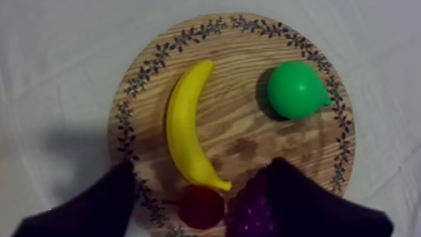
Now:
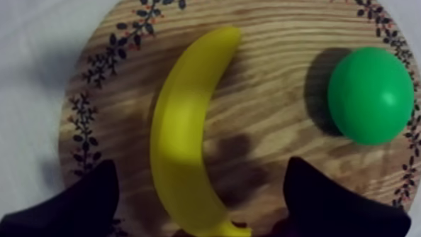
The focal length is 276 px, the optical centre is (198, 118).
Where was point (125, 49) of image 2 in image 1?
[149, 75]
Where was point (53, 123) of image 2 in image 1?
[102, 121]
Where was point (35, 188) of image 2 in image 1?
[87, 165]
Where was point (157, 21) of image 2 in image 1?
[167, 59]
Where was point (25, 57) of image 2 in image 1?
[82, 81]
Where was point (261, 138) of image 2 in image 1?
[231, 124]
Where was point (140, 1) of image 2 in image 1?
[156, 48]
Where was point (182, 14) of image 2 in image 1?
[180, 55]
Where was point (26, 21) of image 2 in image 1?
[82, 59]
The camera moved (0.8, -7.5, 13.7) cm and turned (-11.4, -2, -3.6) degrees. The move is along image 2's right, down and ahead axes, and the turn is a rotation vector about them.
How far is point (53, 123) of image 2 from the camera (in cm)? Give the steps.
Match in image 1: (102, 121)
Lens distortion: too large to triangulate
Depth ≈ 19.9 cm
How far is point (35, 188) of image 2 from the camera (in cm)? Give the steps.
Match in image 1: (87, 165)
Lens distortion: too large to triangulate
Depth ≈ 20.1 cm
